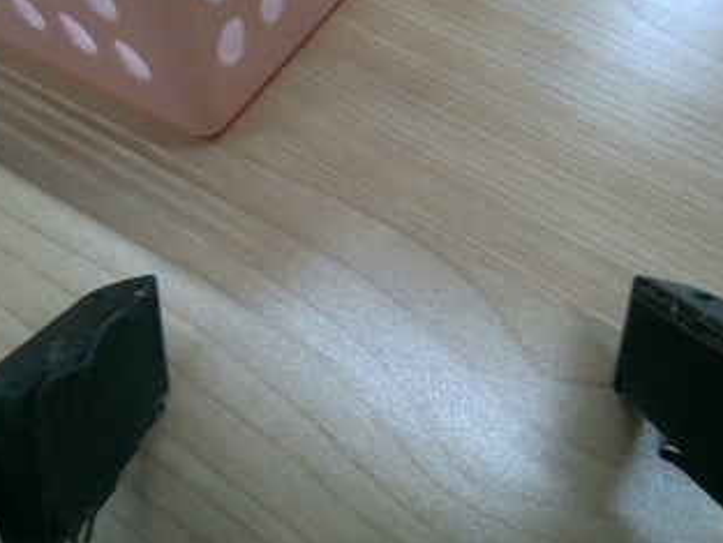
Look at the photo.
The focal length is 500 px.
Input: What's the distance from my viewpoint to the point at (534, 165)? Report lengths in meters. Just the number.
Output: 0.120
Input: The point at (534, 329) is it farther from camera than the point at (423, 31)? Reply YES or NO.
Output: NO
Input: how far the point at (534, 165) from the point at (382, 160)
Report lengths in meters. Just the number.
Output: 0.036
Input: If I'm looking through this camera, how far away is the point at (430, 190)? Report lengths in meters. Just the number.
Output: 0.117
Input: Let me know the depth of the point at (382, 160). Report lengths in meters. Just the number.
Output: 0.120
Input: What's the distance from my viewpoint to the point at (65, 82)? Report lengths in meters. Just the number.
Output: 0.127
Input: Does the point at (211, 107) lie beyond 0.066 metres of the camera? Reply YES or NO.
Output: YES
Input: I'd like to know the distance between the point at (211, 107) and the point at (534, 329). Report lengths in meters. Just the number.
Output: 0.084
